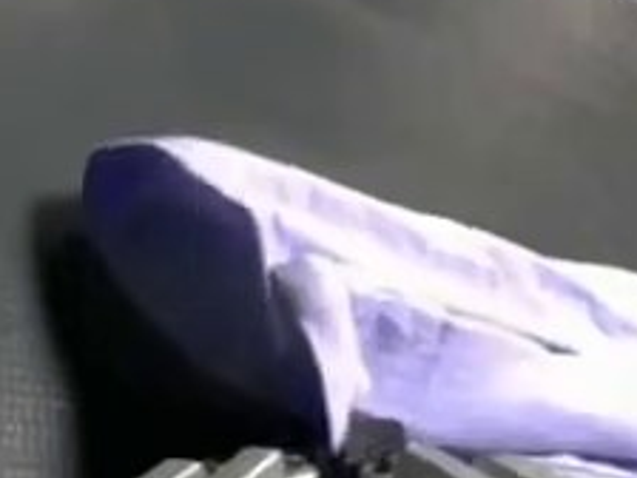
Input: For this image, determine the depth of the spot at pixel (467, 95).
Output: Approximately 42.8 cm.
Input: What depth does the camera see the spot at pixel (302, 197) at?
Output: The camera is 27.0 cm from the spot at pixel (302, 197).
Input: How far away from the viewer does the spot at pixel (98, 35) sit?
Output: 29.2 cm from the camera.
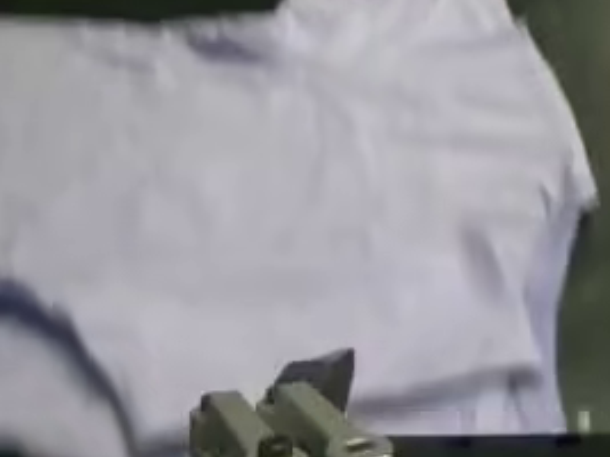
Input: For this image, determine the depth of the shirt @ (138, 188).
Output: Approximately 41.9 cm.
Input: What depth does the camera see the spot at pixel (485, 206) at?
Output: The camera is 35.8 cm from the spot at pixel (485, 206).
Input: How far away from the viewer does the spot at pixel (382, 147) sit?
Output: 41.2 cm from the camera.
